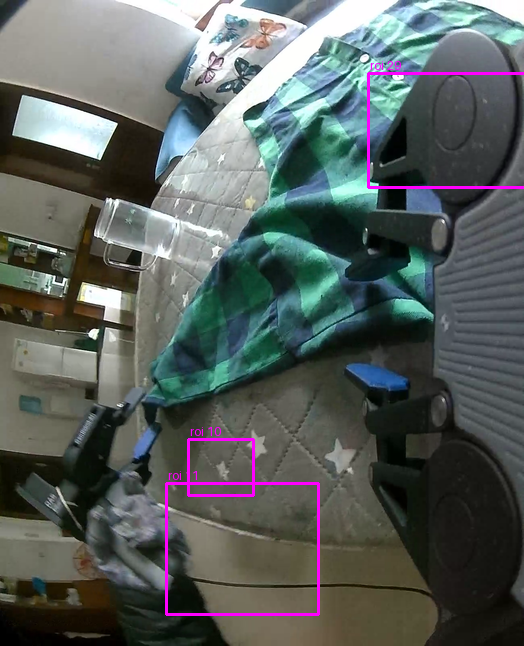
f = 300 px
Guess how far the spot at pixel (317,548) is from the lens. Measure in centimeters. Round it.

19 centimetres

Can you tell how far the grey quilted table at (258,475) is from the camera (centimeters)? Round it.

25 centimetres

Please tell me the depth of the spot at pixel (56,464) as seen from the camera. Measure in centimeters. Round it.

325 centimetres

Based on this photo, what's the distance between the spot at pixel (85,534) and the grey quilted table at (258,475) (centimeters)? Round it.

19 centimetres

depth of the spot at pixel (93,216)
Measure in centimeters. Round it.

219 centimetres

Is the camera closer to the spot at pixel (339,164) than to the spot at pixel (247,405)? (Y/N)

Y

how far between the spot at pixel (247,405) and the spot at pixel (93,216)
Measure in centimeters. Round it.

272 centimetres

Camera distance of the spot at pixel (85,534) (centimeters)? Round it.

19 centimetres

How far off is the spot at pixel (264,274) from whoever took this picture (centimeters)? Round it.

26 centimetres

